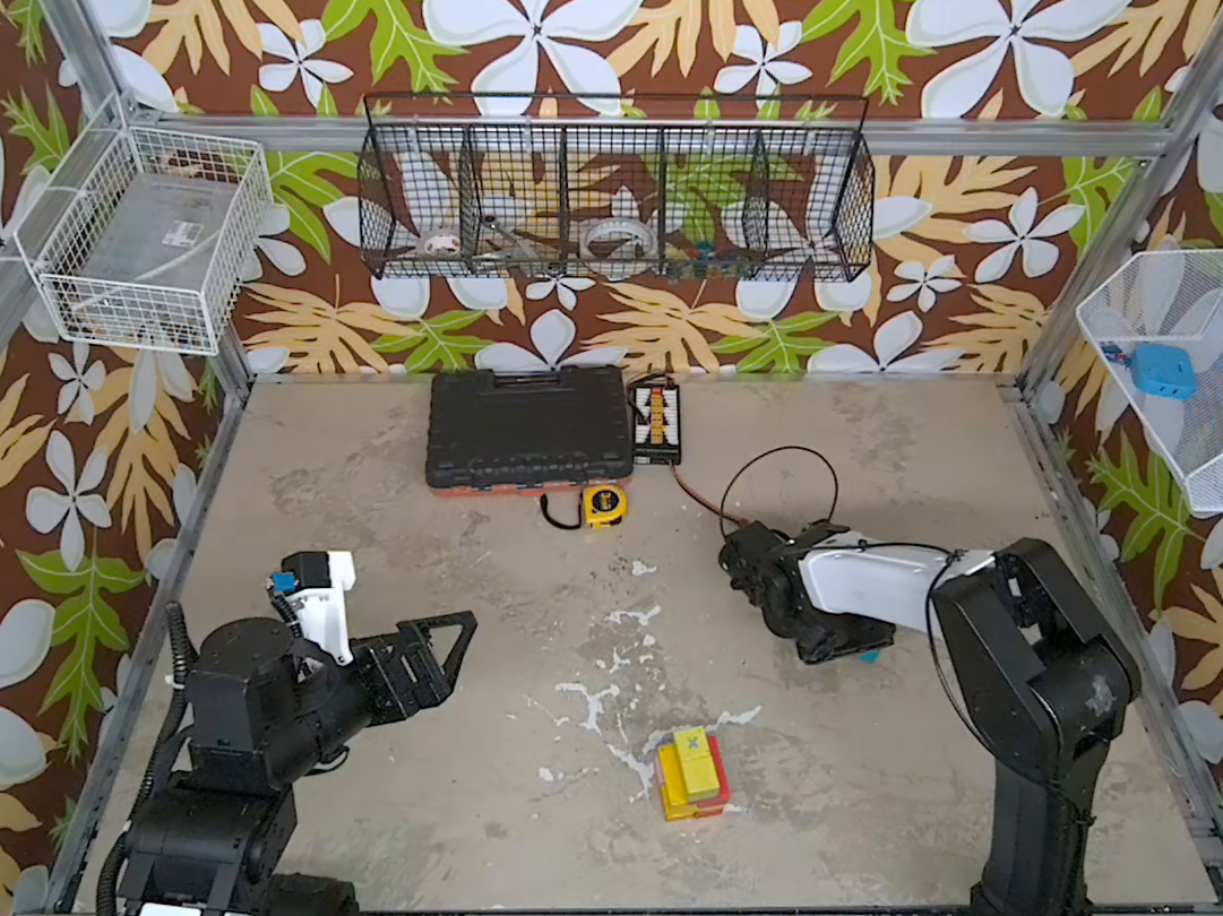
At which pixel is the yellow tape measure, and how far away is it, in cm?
(605, 503), 105.7 cm
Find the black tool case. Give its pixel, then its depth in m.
(531, 428), 1.133 m
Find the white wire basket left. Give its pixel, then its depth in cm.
(156, 231), 87.9 cm
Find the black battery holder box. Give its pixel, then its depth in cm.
(656, 408), 116.8 cm
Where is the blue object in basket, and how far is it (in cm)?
(1159, 370), 87.0 cm
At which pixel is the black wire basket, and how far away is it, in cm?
(737, 187), 98.2 cm
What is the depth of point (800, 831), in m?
0.836
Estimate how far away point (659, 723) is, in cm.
90.2
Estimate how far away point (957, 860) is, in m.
0.818
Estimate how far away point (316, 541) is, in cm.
105.2
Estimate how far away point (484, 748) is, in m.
0.885
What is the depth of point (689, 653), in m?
0.956
